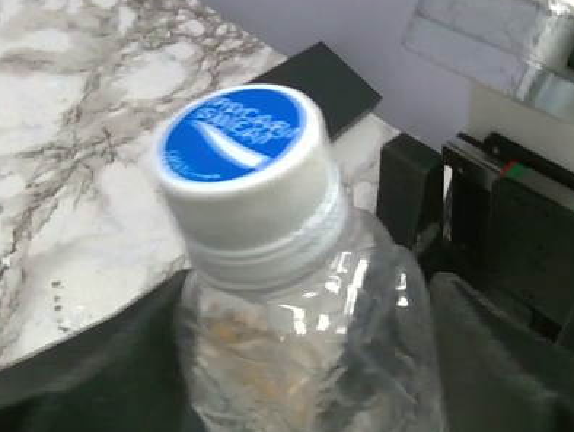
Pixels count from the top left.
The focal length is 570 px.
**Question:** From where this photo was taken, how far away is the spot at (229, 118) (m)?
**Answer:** Its depth is about 0.096 metres.

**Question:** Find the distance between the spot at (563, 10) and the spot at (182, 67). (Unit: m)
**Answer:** I'd say 0.523 metres.

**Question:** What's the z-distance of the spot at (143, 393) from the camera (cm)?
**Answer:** Close to 10.8 centimetres.

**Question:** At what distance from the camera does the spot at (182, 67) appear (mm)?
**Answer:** That's 599 millimetres.

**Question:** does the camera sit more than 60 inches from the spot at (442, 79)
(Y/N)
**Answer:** N

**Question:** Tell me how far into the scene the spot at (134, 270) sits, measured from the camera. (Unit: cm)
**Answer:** It's roughly 46.2 centimetres from the lens.

